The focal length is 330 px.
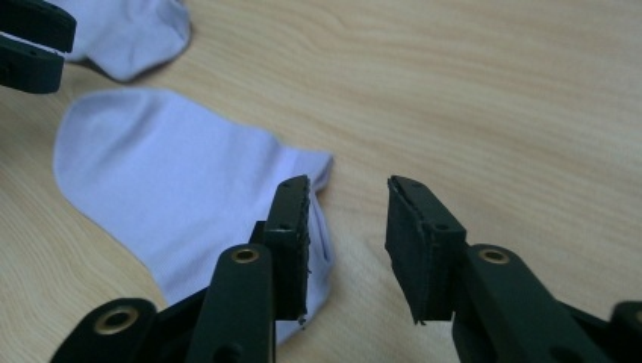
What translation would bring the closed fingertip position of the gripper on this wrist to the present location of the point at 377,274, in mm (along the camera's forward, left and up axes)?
(19, -14, -31)

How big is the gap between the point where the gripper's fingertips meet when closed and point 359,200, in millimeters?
37

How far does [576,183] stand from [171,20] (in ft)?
0.841

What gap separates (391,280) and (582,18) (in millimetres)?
188

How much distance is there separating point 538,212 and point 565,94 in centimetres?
7.0

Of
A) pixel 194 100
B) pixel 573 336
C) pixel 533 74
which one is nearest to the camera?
pixel 573 336

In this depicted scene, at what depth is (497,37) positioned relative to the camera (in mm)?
188

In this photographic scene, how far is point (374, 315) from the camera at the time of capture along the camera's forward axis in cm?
12.3

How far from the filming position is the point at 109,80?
21.8 cm

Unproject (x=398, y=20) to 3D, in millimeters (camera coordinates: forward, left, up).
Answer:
(208, -50, 102)

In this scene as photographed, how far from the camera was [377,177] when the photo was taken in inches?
6.02

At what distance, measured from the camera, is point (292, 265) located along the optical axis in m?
0.073

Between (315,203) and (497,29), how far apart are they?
152mm

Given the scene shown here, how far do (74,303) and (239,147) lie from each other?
0.328ft

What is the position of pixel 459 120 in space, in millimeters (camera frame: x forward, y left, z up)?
(163, -69, 30)

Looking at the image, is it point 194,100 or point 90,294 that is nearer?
point 90,294

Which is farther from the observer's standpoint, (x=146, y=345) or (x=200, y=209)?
(x=200, y=209)

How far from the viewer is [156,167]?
0.173 meters

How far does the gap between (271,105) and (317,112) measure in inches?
1.09

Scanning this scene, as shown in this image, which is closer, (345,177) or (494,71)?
(345,177)

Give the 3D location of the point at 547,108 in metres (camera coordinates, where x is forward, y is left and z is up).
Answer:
(0.159, -0.111, 0.036)

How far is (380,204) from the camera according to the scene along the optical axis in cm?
14.6

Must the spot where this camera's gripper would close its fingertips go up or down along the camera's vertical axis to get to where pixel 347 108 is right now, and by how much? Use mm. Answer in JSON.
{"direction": "up", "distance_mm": 46}

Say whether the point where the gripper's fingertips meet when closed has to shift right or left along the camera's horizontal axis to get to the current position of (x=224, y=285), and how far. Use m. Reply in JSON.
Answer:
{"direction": "left", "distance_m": 0.026}

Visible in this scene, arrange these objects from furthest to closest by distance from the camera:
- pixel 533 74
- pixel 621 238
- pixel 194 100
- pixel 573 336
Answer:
pixel 194 100 > pixel 533 74 > pixel 621 238 > pixel 573 336

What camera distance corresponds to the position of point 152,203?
0.534 ft

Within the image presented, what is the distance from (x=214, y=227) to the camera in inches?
5.53
